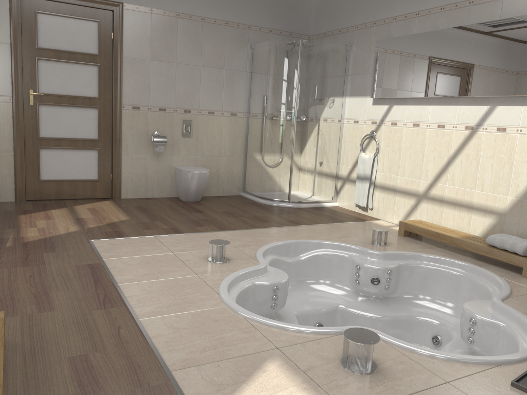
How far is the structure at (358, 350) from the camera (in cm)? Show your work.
Edges: (360, 327), (360, 373)
Physical size ≈ 19.4 cm
Size in the image = 373 − 327 = 46 px
Focal length ≈ 460 px
Distance from the camera = focal length × physical size / size in the image = 460 × 19.4 / 46 = 194.0 cm
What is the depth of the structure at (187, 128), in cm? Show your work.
Edges: (187, 120), (186, 137)
Physical size ≈ 20.8 cm
Size in the image = √((187 − 186)² + (137 − 120)²) = 17 px
Distance from the camera = focal length × physical size / size in the image = 460 × 20.8 / 17 = 562.8 cm
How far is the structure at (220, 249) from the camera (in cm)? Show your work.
Edges: (219, 239), (219, 263)
Physical size ≈ 16.7 cm
Size in the image = 263 − 239 = 24 px
Distance from the camera = focal length × physical size / size in the image = 460 × 16.7 / 24 = 320.1 cm
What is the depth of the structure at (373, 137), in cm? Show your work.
Edges: (373, 130), (373, 158)
Physical size ≈ 31.2 cm
Size in the image = 158 − 130 = 28 px
Distance from the camera = focal length × physical size / size in the image = 460 × 31.2 / 28 = 512.6 cm
